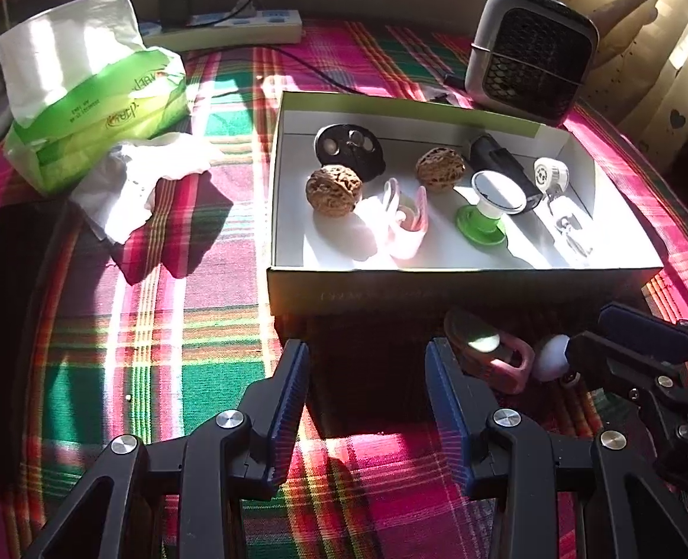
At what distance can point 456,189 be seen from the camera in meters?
0.229

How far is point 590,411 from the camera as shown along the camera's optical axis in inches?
5.92

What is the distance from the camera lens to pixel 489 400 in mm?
84

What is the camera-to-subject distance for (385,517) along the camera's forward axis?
0.120 metres

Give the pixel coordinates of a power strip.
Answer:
(231, 25)

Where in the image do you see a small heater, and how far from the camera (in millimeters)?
(532, 55), 251 millimeters

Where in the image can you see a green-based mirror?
(488,209)

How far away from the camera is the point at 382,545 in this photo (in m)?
0.113

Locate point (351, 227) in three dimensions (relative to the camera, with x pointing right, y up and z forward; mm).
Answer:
(4, 28, 197)

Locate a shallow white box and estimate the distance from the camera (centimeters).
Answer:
(461, 281), 14.9 centimeters

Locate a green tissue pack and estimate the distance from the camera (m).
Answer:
(94, 90), 0.189 m

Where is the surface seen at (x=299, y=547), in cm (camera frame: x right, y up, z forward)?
(-1.8, -10.1, 11.0)

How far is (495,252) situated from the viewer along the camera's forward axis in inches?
7.94

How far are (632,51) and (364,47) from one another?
626 millimetres

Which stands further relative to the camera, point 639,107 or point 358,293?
point 639,107

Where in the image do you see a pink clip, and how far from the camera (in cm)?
(406, 220), 19.1 cm

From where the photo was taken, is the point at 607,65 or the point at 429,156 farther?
the point at 607,65

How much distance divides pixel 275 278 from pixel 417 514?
0.109 metres

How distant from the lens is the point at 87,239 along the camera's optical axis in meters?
0.172

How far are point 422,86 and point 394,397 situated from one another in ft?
0.977

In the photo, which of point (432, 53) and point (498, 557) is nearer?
point (498, 557)

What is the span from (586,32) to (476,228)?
0.773 ft

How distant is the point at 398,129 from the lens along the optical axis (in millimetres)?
243
